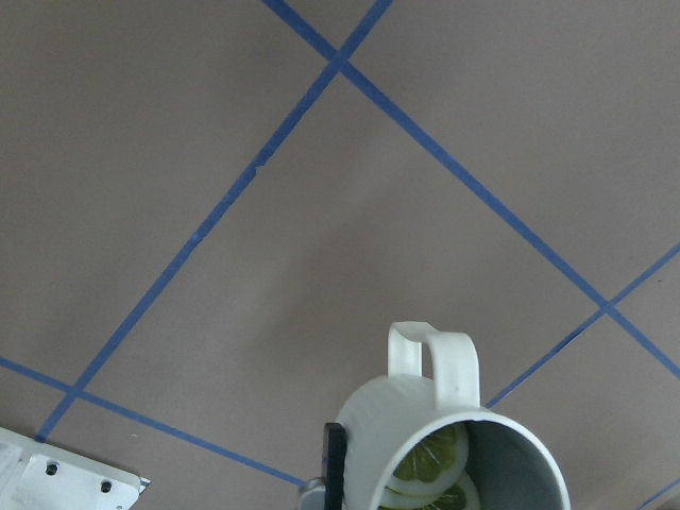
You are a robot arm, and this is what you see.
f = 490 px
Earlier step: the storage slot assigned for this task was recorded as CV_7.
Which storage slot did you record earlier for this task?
The storage slot I recorded was CV_7.

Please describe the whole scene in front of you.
A white mug is near the bottom of the view, with a dark pad against its side and yellow-green citrus slices visible inside. Behind it is a plain grey-brown surface marked with crossing blue lines. A white plate with dark round holes pokes in at the lower left corner.

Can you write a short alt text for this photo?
A white mug with citrus slices showing inside it, seen above a grey surface crossed by blue lines.

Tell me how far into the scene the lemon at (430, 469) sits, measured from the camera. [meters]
0.263 m

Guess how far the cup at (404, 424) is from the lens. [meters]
0.220 m

